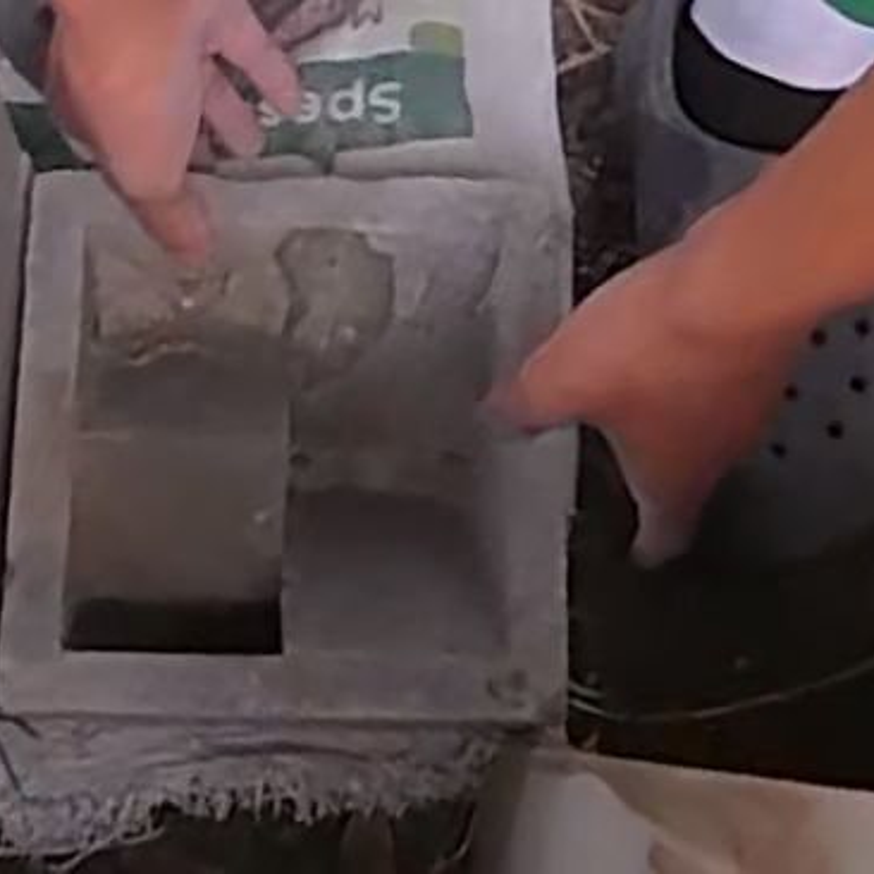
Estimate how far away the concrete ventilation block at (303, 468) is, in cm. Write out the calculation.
Edge pixels: (12, 446), (575, 446)
Actual size ≈ 20.9 cm
Size in pixels = 575 − 12 = 563 px
Focal length ≈ 1400 px
Depth = focal length × actual size ÷ size in pixels = 1400 × 20.9 ÷ 563 = 52.0 cm
